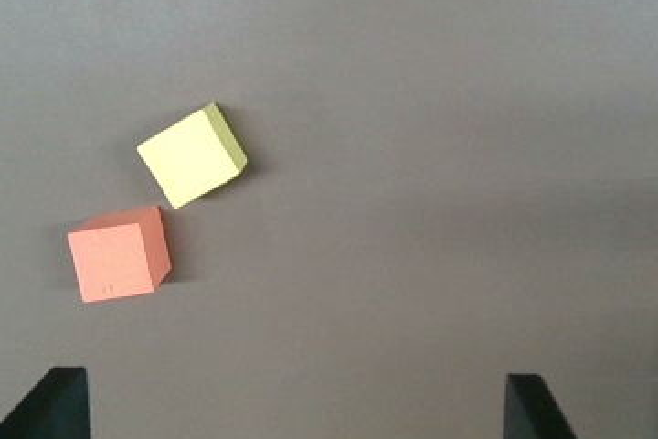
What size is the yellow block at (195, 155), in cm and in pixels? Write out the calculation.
Actual size ≈ 7.1 cm
Edge pixels: (155, 178), (233, 134)
Size in the image = √((233 - 155)² + (178 - 134)²) = 90 px
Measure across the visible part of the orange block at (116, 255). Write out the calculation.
Actual size ≈ 7.8 cm
Edge pixels: (73, 265), (166, 245)
Size in the image = √((166 - 73)² + (265 - 245)²) = 95 px
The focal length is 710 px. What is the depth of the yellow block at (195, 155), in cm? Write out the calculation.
Depth = focal length × actual size / size in the image = 710 × 7.1 / 90 = 56.0 cm
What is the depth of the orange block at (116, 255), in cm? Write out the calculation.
Depth = focal length × actual size / size in the image = 710 × 7.8 / 95 = 58.3 cm
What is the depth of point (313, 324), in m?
0.648
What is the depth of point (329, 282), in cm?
64.2
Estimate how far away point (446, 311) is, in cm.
64.8
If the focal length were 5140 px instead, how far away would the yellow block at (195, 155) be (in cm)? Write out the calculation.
Depth = focal length × actual size / size in the image = 5140 × 7.1 / 90 = 405.5 cm
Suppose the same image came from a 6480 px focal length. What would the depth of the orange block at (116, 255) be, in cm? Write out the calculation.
Depth = focal length × actual size / size in the image = 6480 × 7.8 / 95 = 532.0 cm
